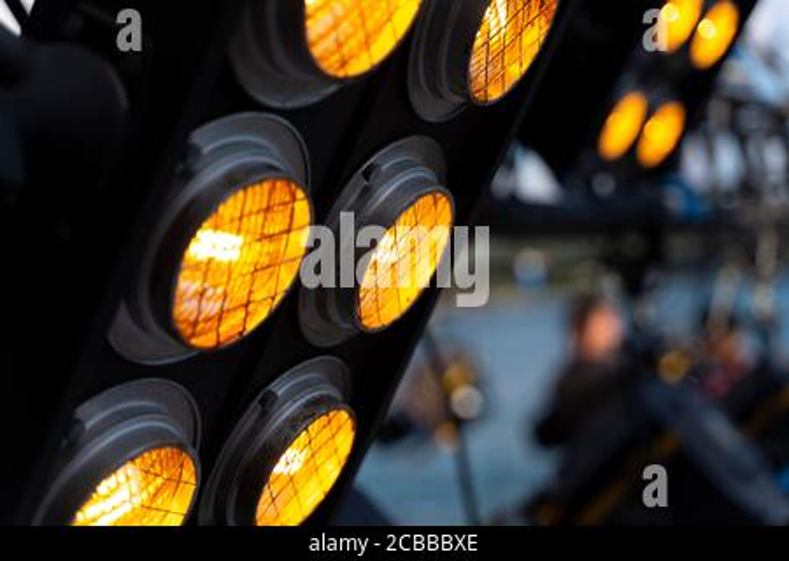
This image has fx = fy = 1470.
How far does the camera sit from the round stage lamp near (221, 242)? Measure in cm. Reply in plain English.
The range from the camera to the round stage lamp near (221, 242) is 88.5 cm.

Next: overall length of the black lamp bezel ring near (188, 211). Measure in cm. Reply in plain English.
Judging from the image, the black lamp bezel ring near (188, 211) is about 16.7 cm long.

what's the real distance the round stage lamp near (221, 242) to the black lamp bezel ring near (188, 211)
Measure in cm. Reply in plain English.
The Euclidean distance from the round stage lamp near (221, 242) to the black lamp bezel ring near (188, 211) measures 3.3 cm.

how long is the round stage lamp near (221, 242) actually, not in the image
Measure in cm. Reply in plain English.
The physical length of the round stage lamp near (221, 242) comes to roughly 16.3 cm.

